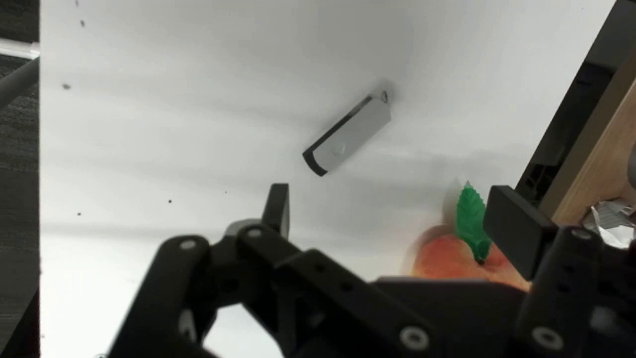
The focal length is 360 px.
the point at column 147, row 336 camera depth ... 8 centimeters
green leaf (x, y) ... column 471, row 219
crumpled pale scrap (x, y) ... column 614, row 223
